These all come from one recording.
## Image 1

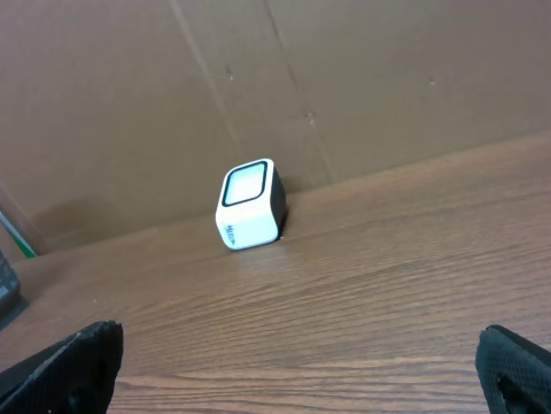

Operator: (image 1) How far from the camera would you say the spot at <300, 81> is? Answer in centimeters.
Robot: 57.7 cm
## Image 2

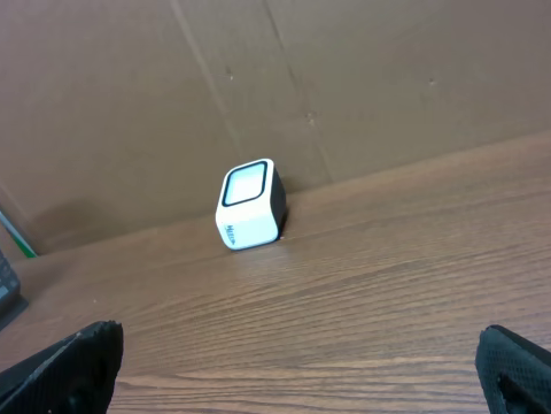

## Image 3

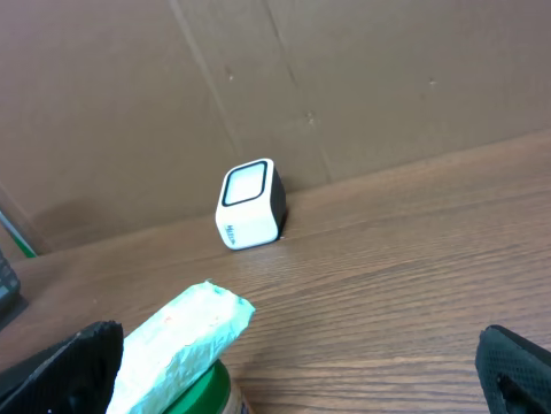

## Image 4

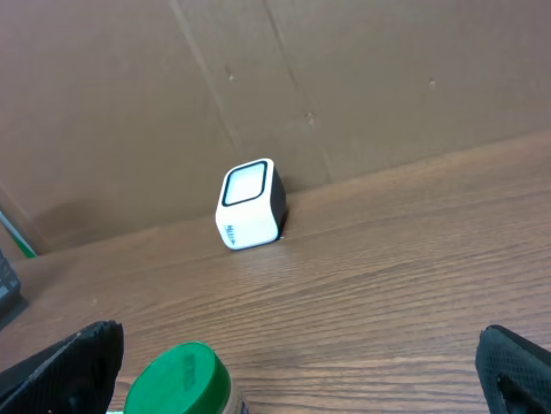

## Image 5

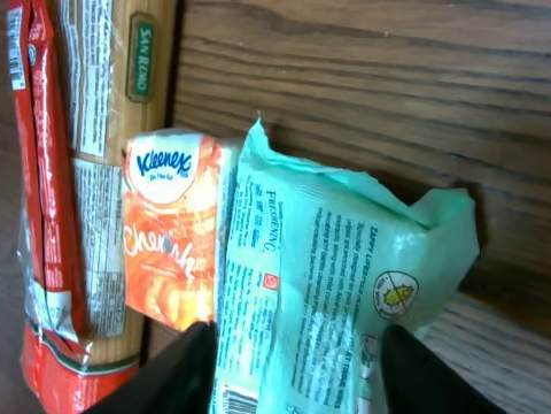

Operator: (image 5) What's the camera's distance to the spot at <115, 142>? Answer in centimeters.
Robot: 15.6 cm
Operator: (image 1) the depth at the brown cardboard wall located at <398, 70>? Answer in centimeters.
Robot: 52.8 cm
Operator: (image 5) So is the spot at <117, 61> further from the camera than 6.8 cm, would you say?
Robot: yes
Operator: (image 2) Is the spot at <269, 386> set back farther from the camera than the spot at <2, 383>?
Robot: yes
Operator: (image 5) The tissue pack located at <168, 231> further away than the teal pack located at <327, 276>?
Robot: yes
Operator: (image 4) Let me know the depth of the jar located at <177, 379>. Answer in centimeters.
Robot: 24.9 cm
